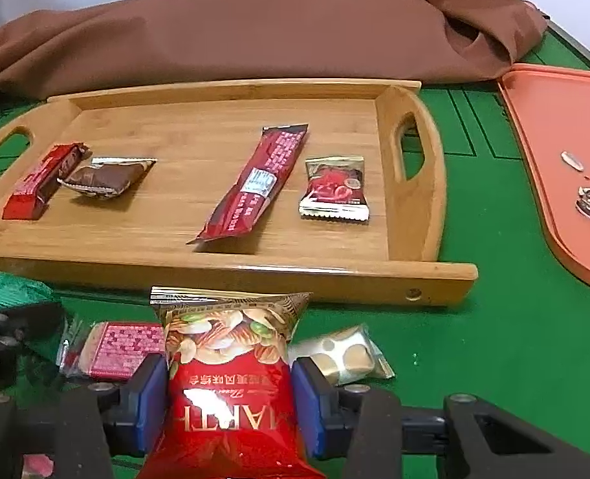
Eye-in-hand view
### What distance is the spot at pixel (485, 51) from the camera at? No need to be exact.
about 19 in

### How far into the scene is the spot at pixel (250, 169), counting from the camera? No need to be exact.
about 12 in

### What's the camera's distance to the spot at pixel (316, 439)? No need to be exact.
about 4 in

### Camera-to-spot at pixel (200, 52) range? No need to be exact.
about 19 in

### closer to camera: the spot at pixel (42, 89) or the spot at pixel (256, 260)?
the spot at pixel (256, 260)

